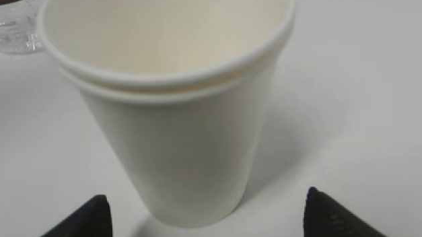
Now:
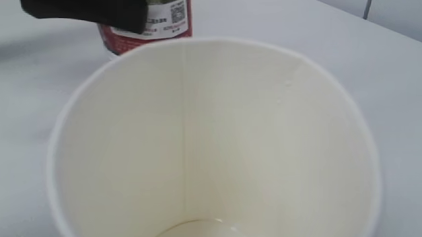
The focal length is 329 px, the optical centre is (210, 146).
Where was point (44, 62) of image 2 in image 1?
out of view
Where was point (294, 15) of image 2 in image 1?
out of view
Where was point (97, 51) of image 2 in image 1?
out of view
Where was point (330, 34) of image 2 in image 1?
out of view
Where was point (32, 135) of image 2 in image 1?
out of view
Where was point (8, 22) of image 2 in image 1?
out of view
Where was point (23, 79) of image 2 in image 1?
out of view
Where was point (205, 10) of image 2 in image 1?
out of view
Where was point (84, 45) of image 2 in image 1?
out of view
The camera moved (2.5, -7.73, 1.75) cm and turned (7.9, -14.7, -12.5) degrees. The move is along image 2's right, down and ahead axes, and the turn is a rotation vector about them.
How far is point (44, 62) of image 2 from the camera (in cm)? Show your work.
Same point in image 1: out of view, so can't triangulate
Depth: about 42.2 cm
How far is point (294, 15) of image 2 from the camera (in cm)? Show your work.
Same point in image 1: out of view, so can't triangulate
Depth: about 50.7 cm
